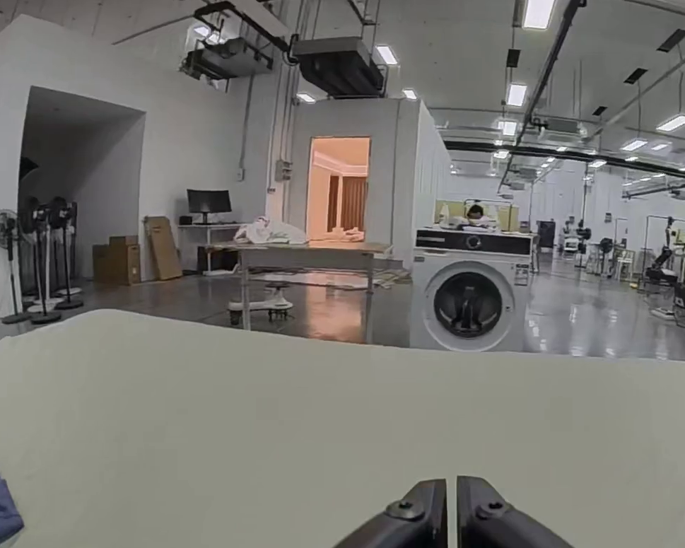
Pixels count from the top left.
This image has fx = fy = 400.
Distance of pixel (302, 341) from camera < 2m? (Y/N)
Y

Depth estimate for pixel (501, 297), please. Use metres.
roughly 1.873m

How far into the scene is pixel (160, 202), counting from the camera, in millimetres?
roughly 5681mm

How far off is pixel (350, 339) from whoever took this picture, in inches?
roughly 119.4in

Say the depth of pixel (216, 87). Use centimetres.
roughly 669.8cm

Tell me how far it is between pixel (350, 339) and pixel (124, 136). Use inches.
roughly 186.5in

